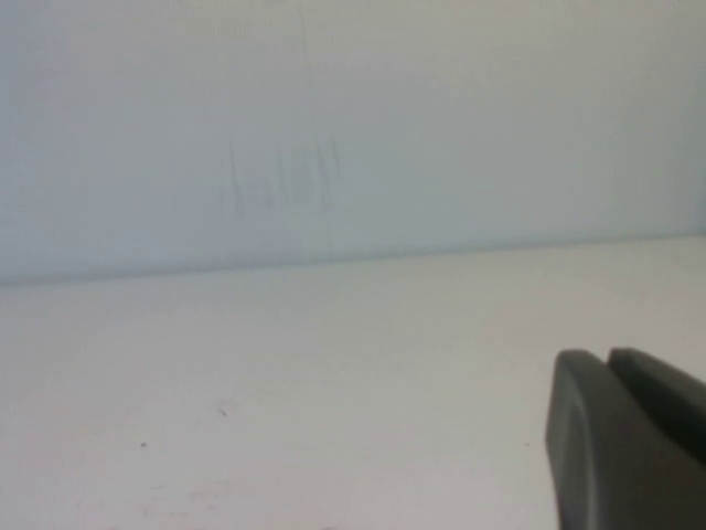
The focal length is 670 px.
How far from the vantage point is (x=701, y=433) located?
0.09 meters

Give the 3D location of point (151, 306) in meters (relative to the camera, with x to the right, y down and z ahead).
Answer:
(-0.194, 0.026, 0.654)

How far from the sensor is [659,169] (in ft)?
2.34

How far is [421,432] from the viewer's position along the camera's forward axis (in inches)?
16.98

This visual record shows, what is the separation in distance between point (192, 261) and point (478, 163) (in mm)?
322

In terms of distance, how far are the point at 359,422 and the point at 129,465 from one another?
0.483 ft

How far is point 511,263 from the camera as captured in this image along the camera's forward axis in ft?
2.26

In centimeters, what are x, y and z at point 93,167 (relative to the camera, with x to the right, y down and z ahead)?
(-26.3, -11.4, 68.8)

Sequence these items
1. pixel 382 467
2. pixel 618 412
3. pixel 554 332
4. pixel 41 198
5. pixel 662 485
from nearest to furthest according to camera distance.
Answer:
pixel 662 485 < pixel 618 412 < pixel 382 467 < pixel 554 332 < pixel 41 198

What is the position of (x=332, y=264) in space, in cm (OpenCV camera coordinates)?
(-2.0, -1.6, 72.2)

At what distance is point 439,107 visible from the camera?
26.33 inches

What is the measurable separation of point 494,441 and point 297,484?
0.411 feet

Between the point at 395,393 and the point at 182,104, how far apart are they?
374mm

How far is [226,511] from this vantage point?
0.37 meters

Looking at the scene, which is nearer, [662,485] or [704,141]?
[662,485]

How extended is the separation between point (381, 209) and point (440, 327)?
0.19 m

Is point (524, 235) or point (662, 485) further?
point (524, 235)

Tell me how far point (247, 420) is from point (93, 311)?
27.4 cm

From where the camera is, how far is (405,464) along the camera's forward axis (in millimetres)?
402

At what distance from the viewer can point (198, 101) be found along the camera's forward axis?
0.66 meters

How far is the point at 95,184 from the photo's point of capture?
27.37 inches

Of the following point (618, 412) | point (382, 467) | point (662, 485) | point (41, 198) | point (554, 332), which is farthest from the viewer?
point (41, 198)

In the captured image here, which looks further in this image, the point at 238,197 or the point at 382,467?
the point at 238,197
